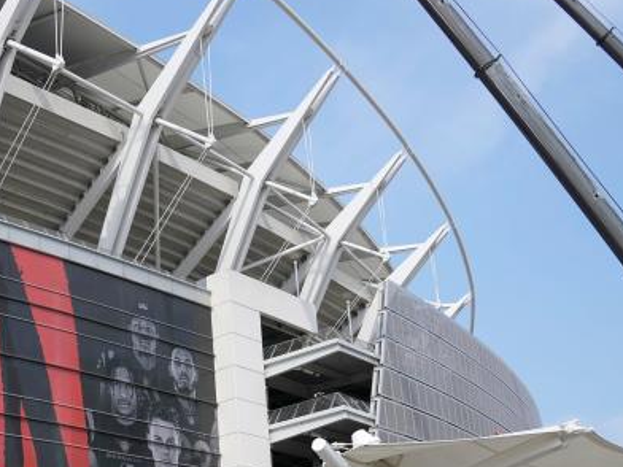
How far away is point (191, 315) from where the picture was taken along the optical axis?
47.2 meters

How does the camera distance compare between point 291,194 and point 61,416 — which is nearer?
point 61,416

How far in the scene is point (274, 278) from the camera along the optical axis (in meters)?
61.1

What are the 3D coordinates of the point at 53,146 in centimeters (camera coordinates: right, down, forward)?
(-1148, -391, 4445)

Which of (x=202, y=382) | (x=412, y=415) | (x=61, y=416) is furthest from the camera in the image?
(x=412, y=415)

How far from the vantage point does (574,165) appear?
28899 millimetres

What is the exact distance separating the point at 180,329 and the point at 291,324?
27.1 ft

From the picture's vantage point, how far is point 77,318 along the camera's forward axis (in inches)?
1597

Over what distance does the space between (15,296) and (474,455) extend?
23148mm

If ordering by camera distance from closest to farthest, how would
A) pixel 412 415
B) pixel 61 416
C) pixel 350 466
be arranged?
1. pixel 350 466
2. pixel 61 416
3. pixel 412 415

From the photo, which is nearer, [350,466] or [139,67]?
[350,466]

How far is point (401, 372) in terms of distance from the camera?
183 ft

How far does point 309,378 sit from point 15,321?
22.8 meters

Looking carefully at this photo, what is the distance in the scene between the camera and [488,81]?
30222 mm

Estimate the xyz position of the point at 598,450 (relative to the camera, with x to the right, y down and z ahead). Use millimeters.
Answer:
(5862, 4528, 21780)

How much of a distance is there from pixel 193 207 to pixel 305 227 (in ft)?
26.5

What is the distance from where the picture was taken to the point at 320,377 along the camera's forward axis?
57.0m

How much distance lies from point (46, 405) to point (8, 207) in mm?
12186

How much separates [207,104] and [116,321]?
37.8 ft

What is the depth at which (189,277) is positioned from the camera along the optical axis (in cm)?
5561

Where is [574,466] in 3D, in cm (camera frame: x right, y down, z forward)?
(572, 516, 2305)

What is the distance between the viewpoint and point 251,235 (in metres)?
51.6
